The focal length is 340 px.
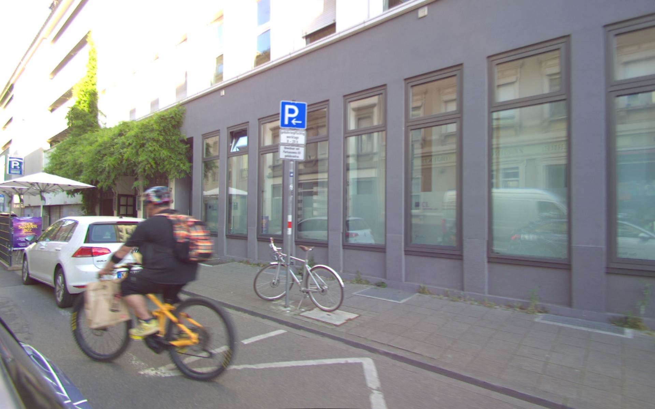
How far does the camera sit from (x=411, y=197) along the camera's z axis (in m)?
6.24

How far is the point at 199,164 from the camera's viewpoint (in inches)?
433

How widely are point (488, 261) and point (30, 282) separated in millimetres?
8770

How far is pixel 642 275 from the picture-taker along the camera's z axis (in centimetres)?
422

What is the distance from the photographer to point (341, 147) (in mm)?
7252

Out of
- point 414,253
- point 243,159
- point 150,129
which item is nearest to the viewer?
point 414,253

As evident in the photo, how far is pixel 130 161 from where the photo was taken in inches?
491

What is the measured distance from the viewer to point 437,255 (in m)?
5.90

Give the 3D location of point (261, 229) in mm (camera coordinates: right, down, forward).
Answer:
(-1624, 664, 9005)

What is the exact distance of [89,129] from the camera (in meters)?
17.6

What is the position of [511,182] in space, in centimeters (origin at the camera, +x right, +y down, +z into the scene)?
(306, -32, 551)

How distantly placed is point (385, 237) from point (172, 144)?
27.8 ft

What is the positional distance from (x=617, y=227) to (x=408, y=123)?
3.35m

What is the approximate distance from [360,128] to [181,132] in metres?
7.51

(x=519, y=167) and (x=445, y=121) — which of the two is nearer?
(x=519, y=167)

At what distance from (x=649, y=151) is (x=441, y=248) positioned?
3001 mm

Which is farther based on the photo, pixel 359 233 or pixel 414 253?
pixel 359 233

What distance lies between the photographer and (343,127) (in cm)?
730

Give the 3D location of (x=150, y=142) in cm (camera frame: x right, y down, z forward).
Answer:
(-564, -193, 1117)

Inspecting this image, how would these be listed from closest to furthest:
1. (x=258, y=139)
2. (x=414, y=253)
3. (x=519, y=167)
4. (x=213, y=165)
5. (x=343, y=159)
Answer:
(x=519, y=167), (x=414, y=253), (x=343, y=159), (x=258, y=139), (x=213, y=165)

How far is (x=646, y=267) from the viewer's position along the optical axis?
4165mm

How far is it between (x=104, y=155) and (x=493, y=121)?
13.4 meters

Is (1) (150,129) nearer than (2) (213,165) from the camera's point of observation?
Yes
